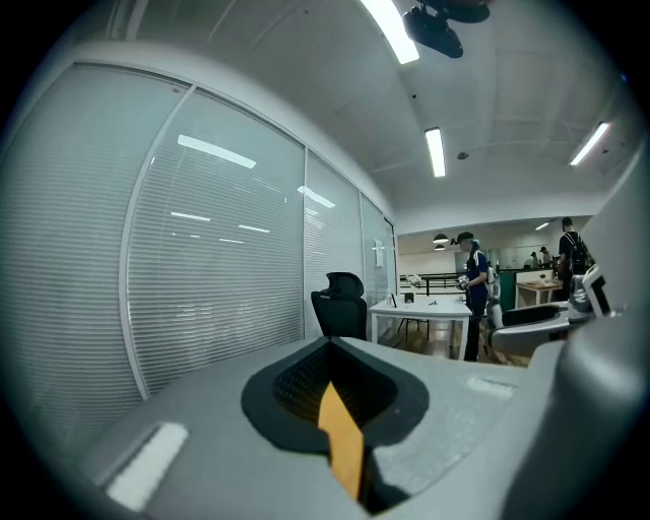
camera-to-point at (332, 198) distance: 58.2 in.
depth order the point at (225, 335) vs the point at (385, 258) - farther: The point at (385, 258).
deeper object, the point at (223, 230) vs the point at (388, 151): The point at (388, 151).
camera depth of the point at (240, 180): 30.6 in.
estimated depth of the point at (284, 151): 41.0 in.
